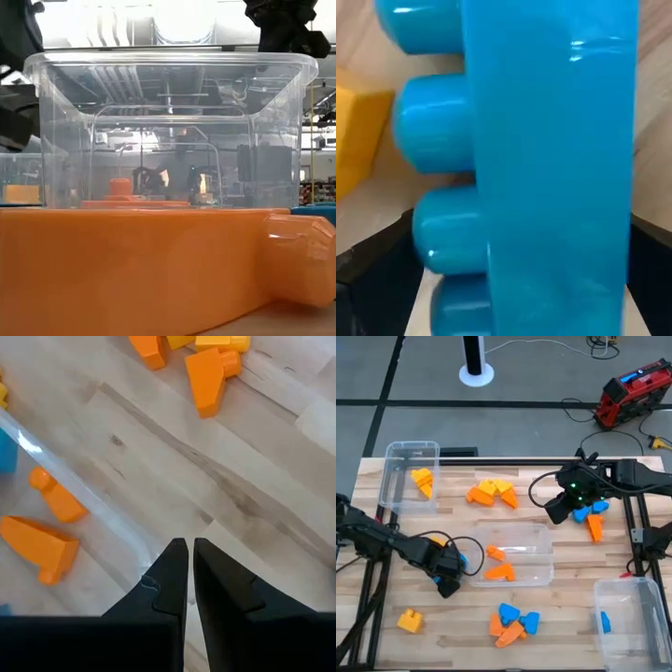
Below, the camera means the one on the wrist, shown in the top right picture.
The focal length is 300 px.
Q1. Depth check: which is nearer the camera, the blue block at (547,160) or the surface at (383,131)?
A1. The blue block at (547,160) is in front.

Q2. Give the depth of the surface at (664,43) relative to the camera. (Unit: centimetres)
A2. Close to 9.7 centimetres.

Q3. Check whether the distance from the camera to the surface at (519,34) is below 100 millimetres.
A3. Yes.

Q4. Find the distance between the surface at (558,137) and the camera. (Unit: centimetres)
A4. Estimated at 6.6 centimetres.

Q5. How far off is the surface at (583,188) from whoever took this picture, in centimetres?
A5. I'd say 6.9 centimetres.

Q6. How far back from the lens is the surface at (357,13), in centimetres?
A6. Its depth is about 8.8 centimetres.

